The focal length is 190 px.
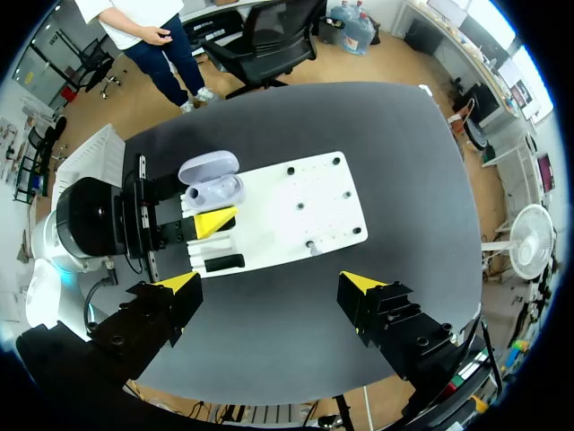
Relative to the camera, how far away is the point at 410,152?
0.31 metres

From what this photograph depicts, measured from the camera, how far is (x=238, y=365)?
0.866 ft

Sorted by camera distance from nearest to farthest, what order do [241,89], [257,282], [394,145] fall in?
[257,282]
[394,145]
[241,89]

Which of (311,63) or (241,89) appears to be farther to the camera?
(311,63)

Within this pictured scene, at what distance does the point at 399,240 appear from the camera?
288mm

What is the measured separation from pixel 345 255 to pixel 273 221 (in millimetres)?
130

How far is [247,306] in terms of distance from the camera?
0.28m

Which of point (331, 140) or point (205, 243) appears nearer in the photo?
point (205, 243)

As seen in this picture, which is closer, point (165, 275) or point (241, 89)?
point (165, 275)

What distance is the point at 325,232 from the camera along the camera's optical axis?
29.1 cm

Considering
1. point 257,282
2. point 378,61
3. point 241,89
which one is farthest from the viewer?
point 378,61

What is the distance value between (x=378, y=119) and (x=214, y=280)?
445 mm

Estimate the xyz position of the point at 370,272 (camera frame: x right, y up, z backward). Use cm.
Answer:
(16.0, -10.7, -28.2)

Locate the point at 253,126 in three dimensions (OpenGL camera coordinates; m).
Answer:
(-0.044, 0.158, -0.335)

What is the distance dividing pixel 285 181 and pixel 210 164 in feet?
0.61

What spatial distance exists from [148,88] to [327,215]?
2161 millimetres

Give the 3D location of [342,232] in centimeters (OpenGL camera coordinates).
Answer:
(10.4, -3.6, -29.0)

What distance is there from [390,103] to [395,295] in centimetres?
44.8

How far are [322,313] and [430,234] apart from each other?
0.26 m

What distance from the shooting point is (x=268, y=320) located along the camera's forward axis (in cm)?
27.8

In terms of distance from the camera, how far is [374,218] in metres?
0.30

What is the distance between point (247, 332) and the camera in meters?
0.28

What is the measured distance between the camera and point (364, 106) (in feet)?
1.09
